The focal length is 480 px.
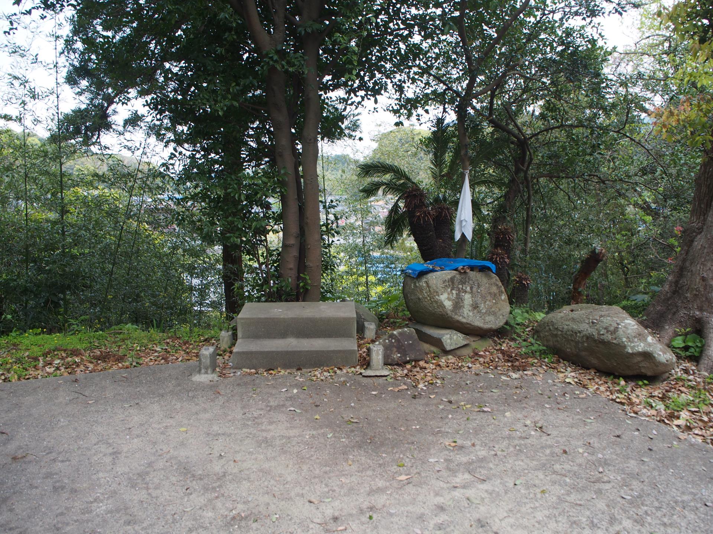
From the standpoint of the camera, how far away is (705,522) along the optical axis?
2561 mm

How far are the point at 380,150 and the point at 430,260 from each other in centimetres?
1003

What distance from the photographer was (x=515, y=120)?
8.76 meters

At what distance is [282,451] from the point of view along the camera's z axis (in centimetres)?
332

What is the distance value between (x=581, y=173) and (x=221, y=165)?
20.5 ft

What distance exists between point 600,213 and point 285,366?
7421 mm

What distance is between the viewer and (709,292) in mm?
5391

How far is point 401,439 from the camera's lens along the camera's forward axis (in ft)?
11.5

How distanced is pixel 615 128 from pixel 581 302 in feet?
10.3

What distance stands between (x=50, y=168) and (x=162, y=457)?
6701 millimetres

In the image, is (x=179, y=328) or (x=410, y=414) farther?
(x=179, y=328)

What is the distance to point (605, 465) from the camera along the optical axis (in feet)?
10.3

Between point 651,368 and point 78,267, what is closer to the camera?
point 651,368

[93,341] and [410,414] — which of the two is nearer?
[410,414]

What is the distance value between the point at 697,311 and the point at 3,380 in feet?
24.3

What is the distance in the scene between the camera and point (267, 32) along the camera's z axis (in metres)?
6.66

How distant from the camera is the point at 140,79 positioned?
272 inches

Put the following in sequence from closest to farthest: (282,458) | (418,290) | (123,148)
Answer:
1. (282,458)
2. (418,290)
3. (123,148)

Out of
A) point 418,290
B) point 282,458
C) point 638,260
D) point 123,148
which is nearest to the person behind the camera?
point 282,458

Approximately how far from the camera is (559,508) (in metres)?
2.66

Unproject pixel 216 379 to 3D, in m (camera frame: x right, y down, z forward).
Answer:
(-1.38, 1.11, 4.72)

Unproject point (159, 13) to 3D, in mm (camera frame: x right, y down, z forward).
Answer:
(-2637, -3403, 6414)

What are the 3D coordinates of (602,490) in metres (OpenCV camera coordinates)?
(1.45, 1.32, 2.83)
